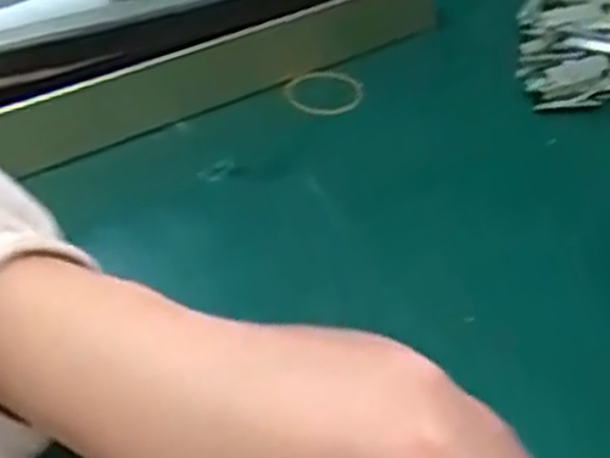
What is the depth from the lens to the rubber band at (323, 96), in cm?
50.2
